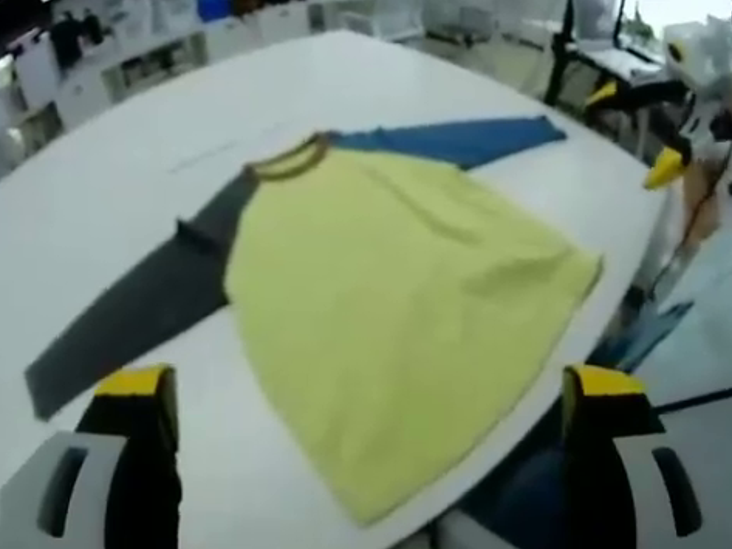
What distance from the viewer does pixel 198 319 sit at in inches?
11.80

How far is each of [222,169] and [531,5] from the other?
4.75 m

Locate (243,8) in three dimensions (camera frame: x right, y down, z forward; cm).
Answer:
(-87.5, -181.9, 161.1)

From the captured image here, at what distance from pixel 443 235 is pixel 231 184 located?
294 millimetres

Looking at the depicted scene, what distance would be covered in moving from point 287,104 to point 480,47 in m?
3.90

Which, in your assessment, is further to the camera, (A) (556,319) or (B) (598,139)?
(B) (598,139)

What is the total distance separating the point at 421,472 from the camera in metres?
0.22

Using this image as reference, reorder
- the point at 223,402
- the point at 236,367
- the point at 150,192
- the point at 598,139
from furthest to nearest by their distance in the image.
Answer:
the point at 598,139 > the point at 150,192 > the point at 236,367 > the point at 223,402

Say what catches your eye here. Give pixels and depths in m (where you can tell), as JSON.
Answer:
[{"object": "long-sleeved shirt", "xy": [401, 296], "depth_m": 0.312}, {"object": "large white table", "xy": [61, 242]}, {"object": "grey sleeve", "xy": [138, 311], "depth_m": 0.301}]

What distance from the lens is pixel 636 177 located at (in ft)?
1.41

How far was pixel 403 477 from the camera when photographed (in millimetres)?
215

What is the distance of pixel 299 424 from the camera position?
0.795ft

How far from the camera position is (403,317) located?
0.979 feet

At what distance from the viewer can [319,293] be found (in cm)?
31.6

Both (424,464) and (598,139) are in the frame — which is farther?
(598,139)

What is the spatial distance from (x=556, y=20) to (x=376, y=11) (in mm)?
2996

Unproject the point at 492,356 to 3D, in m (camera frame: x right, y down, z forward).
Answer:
(0.111, 0.075, 0.271)

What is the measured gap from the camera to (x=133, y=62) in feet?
9.11
